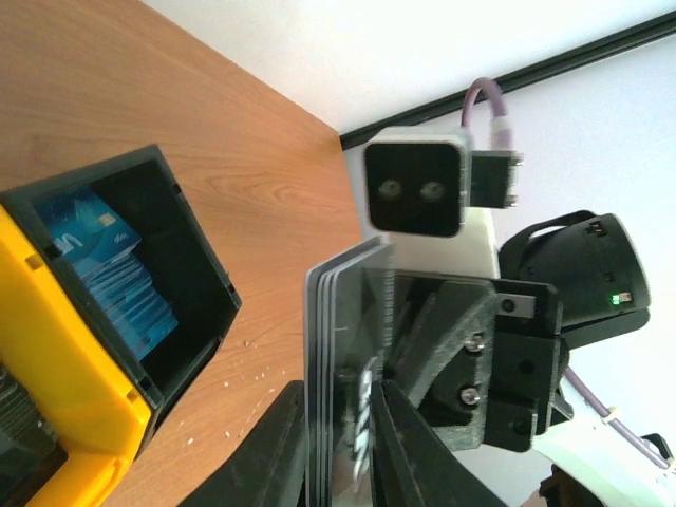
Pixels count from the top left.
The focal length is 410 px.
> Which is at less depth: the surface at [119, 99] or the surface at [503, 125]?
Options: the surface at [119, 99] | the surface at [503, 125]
the surface at [503, 125]
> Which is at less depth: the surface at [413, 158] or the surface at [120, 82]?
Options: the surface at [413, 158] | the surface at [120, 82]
the surface at [413, 158]
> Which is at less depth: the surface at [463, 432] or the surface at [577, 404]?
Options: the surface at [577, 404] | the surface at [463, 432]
the surface at [463, 432]
